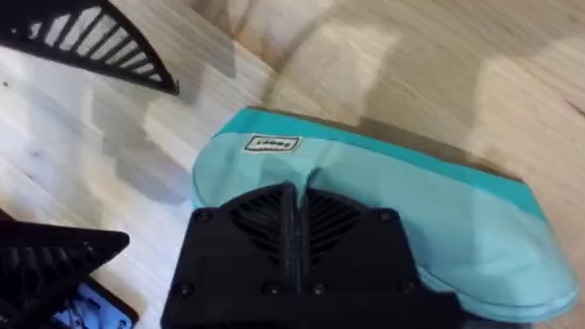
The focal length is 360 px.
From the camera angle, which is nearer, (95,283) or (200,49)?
(200,49)

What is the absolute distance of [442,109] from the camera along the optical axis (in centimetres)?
23.5

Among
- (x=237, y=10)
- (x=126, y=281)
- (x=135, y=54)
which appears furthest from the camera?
(x=126, y=281)

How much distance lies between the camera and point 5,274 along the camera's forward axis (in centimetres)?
18.1

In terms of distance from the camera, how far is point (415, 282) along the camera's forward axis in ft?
0.379

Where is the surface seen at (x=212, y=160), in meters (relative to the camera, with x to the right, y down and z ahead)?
(-0.051, -0.003, 0.232)

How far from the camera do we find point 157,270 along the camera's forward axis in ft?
1.133

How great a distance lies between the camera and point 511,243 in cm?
19.4

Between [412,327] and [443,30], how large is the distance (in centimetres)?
18.7

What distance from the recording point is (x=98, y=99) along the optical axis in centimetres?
29.9

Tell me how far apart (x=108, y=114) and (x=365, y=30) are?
0.217 m

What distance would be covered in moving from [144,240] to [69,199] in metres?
0.083

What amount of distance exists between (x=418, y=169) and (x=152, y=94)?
20.5 centimetres

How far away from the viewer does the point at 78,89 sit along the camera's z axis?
0.985ft

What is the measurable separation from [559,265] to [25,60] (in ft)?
1.342

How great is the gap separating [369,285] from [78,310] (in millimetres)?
377

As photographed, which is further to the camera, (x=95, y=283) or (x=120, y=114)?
(x=95, y=283)

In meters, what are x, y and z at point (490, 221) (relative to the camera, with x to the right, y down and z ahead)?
(0.109, 0.031, 0.200)

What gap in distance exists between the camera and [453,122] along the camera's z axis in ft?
0.774

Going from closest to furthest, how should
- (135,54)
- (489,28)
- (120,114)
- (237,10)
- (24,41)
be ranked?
(24,41), (135,54), (489,28), (237,10), (120,114)

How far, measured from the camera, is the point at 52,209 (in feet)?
1.163

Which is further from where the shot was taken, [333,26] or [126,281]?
[126,281]

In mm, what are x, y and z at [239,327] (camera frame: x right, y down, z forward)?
(-14, 43, 96)
